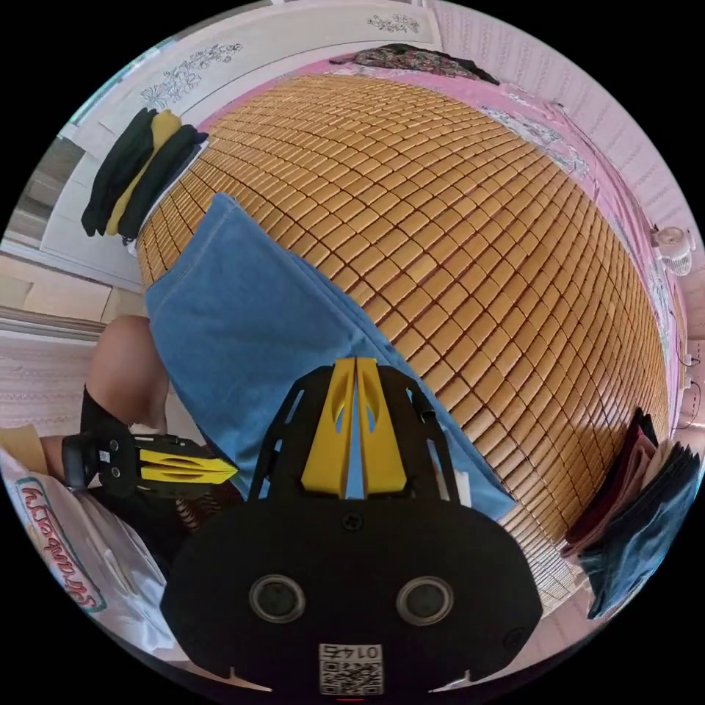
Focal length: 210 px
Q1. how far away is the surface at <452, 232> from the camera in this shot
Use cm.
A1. 21.6

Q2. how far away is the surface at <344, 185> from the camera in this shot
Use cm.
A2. 23.2

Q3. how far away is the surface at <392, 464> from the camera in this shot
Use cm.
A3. 6.4

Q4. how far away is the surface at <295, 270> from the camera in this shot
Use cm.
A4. 20.6

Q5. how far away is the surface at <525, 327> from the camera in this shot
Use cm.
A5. 20.2

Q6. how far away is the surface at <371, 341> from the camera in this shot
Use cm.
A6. 20.0

